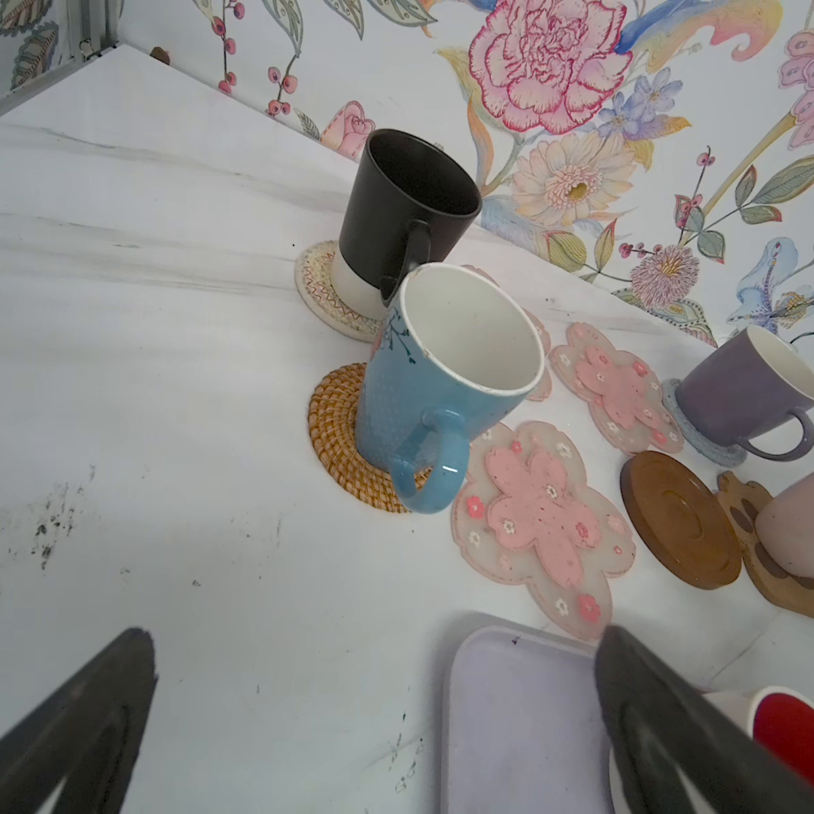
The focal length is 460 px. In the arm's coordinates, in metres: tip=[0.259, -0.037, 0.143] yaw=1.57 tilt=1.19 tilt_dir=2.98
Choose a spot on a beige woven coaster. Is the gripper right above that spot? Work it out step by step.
Beige woven coaster: pixel (334, 399)
Where the gripper would land: (248, 733)
Error right in the image ≈ 0.027 m
Error up in the image ≈ 0.172 m
Image right, in the arm's axes = (cos(yaw), sin(yaw)) = (cos(1.57), sin(1.57)) = (0.001, 1.000)
Image up, in the arm's axes = (-sin(yaw), cos(yaw)) = (-1.000, 0.001)
Move = error right × image right + error up × image up = 0.027 × (0.001, 1.000) + 0.172 × (-1.000, 0.001) = (-0.172, 0.027) m
New position = tip + move = (0.259, -0.037) + (-0.172, 0.027) = (0.087, -0.010) m
Distance to move = √((-0.172)² + 0.027²) = 0.174 m
Lined up (within 0.02 m)? 0.174 ≥ 0.02, so no
